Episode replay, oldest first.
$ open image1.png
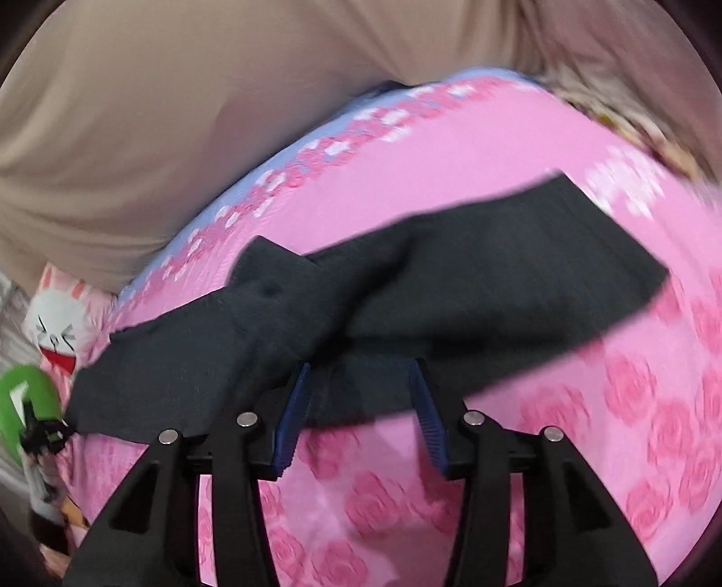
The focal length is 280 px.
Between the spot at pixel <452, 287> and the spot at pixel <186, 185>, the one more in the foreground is the spot at pixel <452, 287>.
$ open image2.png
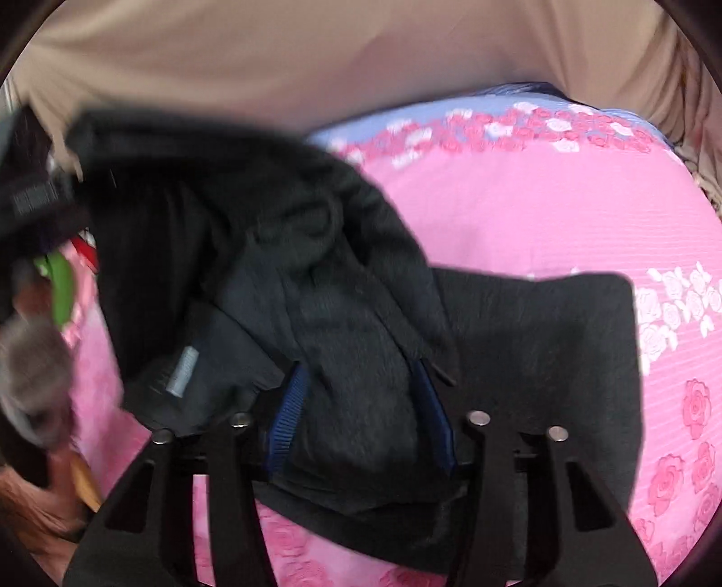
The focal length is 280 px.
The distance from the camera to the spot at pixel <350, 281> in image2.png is 0.141 m.
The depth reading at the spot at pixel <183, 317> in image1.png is 0.267 m.
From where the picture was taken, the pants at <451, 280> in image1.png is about 0.138 m away.
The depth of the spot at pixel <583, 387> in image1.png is 0.084 m.
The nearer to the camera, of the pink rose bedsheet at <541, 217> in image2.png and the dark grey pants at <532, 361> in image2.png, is the dark grey pants.
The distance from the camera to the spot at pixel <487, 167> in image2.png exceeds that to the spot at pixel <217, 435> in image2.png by 0.164 m.
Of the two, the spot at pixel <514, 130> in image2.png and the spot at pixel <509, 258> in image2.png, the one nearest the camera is the spot at pixel <509, 258> in image2.png.
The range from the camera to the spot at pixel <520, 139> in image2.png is 0.240 m.
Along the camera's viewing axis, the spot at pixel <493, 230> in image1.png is 0.147 m out.
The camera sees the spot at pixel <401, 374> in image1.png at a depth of 0.127 m.
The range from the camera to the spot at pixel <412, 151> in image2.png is 0.292 m.
